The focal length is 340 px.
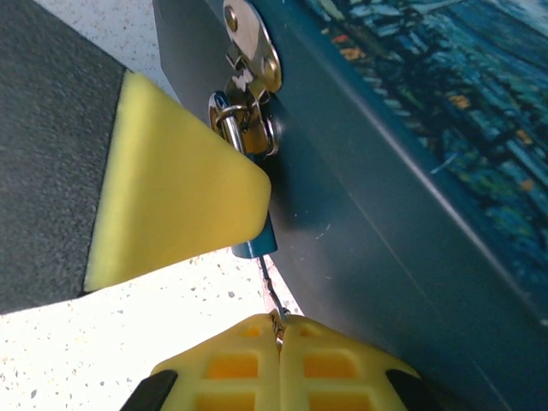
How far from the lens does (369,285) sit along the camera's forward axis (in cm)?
6.7

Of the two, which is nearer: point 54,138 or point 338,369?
point 54,138

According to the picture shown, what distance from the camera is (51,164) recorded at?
50 millimetres

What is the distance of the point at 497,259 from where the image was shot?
3.7 centimetres

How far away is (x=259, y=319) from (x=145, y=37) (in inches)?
9.42

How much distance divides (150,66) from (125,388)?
0.677 ft

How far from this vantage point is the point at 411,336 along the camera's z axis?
0.060 meters

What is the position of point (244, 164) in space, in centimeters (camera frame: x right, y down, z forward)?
(-0.6, -0.9, 6.9)

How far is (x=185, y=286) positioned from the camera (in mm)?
187

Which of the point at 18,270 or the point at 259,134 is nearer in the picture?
the point at 18,270

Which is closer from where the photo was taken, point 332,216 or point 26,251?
point 26,251

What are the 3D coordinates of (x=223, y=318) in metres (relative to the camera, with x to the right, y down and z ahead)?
(-0.027, 0.058, 0.176)

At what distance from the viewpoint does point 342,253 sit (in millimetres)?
73

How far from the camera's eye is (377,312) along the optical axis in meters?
0.069

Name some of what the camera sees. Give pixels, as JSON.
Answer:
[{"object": "painted tin", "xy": [411, 128]}, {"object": "thin key", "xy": [273, 295]}]

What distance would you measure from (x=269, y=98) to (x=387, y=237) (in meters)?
0.043

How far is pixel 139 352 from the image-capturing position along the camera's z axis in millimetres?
185

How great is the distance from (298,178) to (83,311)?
186mm
